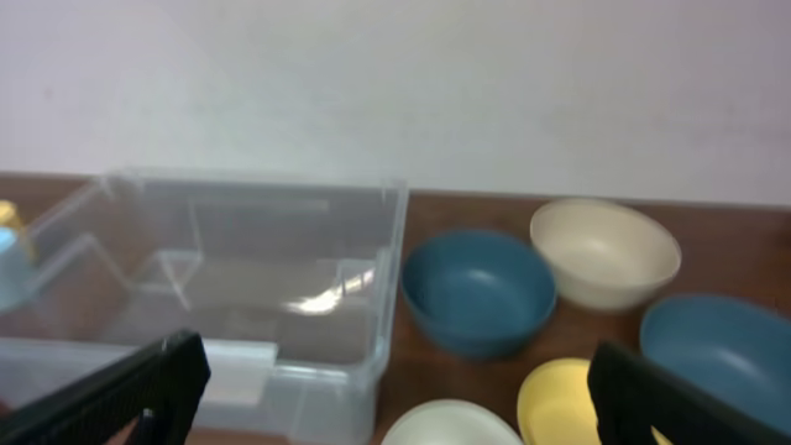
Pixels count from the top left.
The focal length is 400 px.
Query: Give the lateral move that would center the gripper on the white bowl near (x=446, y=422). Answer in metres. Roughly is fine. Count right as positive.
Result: 0.05
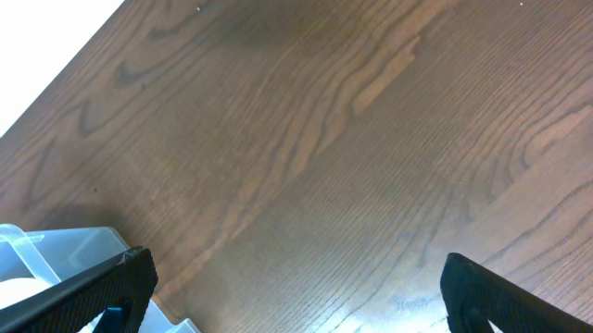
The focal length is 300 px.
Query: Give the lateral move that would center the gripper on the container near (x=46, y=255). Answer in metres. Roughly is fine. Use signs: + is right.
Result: -0.26
